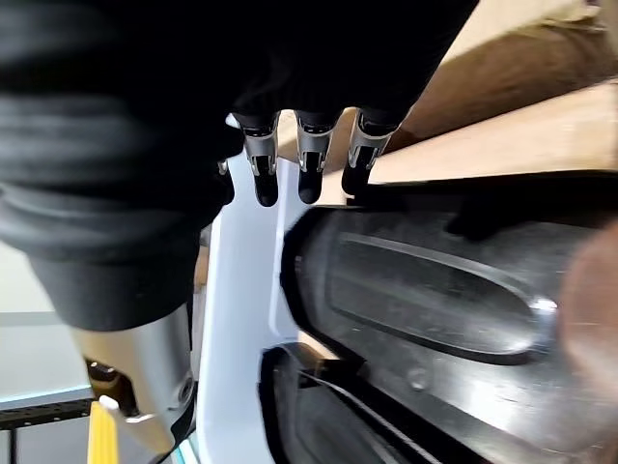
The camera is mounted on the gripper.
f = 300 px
(1) From the viewpoint of this shot, is the spot at (560, 416) under 8 centimeters away? Return a boolean.
Solution: false
(2) How far is the spot at (182, 218) away from the spot at (539, 232)? Round it. Tell me briefly.
Solution: ~16 centimeters
(3) closer one? the spot at (614, 367) / the spot at (182, 218)
Tell me briefly.
Solution: Going with the spot at (182, 218).
(4) Quick one: the spot at (544, 353) or the spot at (419, 252), which is farther out from the camera? Tell me briefly.
Solution: The spot at (419, 252) is deeper.
